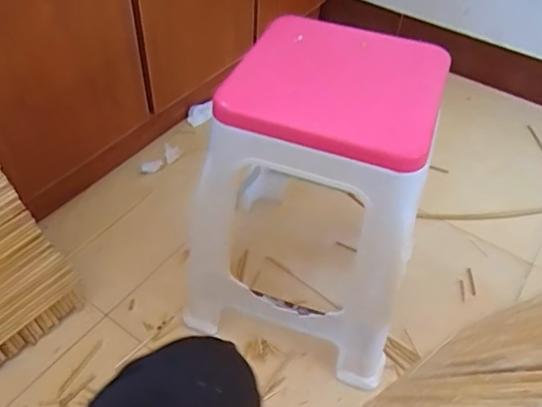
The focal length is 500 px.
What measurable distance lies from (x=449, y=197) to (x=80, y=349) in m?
0.796

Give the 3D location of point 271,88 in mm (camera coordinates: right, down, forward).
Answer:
(0, -157, 677)

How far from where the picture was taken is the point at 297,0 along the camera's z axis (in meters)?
1.363

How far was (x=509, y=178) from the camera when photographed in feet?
3.793

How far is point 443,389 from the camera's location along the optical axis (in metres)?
0.445

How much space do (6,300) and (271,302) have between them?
15.96 inches

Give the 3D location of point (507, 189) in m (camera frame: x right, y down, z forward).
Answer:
(0.533, -0.031, 1.124)

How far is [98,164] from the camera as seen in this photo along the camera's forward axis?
3.326 ft

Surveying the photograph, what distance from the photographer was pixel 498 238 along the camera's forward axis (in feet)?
3.361

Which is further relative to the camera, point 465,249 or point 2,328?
point 465,249

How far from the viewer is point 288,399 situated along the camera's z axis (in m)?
0.786

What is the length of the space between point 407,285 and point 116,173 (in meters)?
0.642

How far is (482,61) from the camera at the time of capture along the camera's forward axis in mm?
1378

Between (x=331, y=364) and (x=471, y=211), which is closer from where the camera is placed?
(x=331, y=364)

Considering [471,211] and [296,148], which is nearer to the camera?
[296,148]

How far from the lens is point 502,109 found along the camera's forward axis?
132.8cm

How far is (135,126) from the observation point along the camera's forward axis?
104.9 centimetres

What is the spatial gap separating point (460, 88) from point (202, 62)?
0.710 m

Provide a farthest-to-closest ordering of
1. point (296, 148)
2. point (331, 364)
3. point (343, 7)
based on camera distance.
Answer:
1. point (343, 7)
2. point (331, 364)
3. point (296, 148)

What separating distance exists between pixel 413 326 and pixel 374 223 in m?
0.404

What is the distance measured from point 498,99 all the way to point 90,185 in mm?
1076

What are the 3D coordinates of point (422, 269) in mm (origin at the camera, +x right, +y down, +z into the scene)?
(302, 133, 994)

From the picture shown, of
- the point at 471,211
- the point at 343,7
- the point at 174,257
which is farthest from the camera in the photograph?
the point at 343,7
